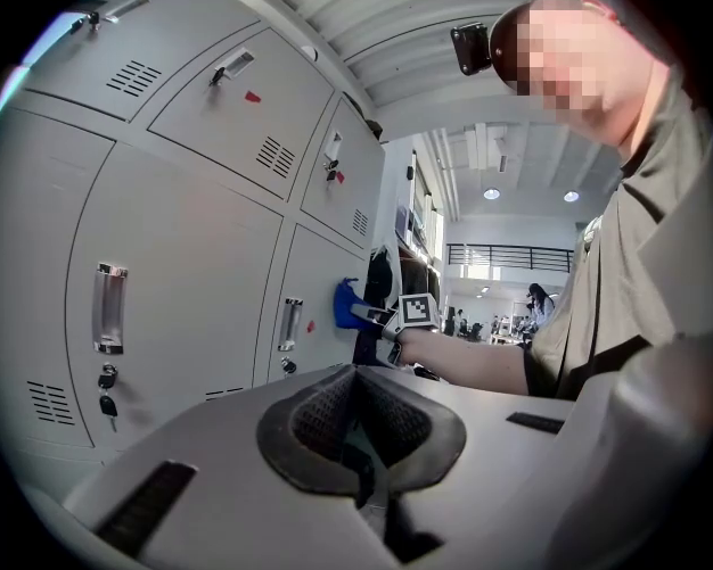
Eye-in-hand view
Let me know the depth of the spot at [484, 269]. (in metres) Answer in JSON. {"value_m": 4.247}
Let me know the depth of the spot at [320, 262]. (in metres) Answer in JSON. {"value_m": 0.383}
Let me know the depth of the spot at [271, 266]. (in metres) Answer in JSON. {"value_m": 0.285}
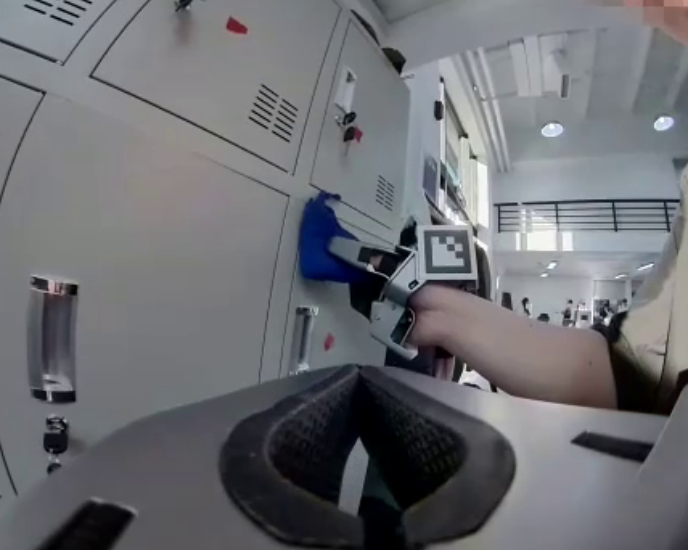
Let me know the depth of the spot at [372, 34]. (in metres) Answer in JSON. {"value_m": 0.454}
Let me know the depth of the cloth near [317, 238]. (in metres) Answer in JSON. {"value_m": 0.332}
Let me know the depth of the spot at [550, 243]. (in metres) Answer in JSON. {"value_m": 3.853}
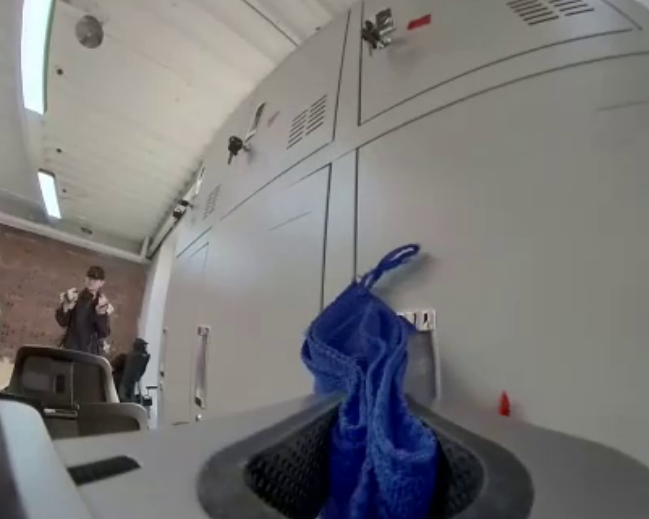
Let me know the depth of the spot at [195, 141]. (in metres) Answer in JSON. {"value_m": 2.144}
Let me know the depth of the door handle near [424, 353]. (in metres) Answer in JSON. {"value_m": 0.117}
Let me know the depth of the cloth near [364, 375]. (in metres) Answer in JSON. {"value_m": 0.094}
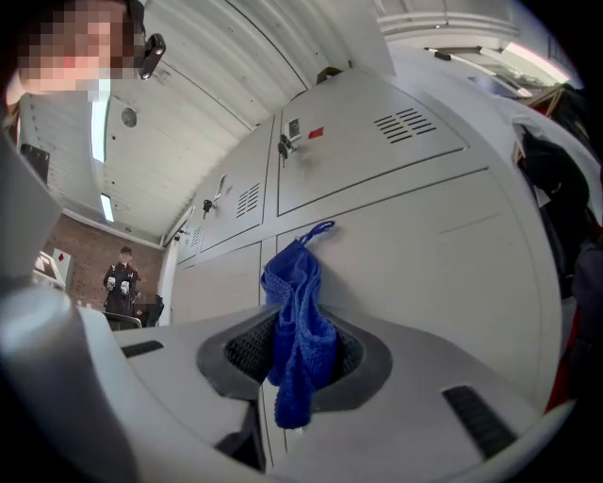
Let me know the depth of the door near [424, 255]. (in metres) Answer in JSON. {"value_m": 0.094}
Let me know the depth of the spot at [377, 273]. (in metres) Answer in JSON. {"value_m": 0.112}
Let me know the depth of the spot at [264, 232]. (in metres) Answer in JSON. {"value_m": 0.212}
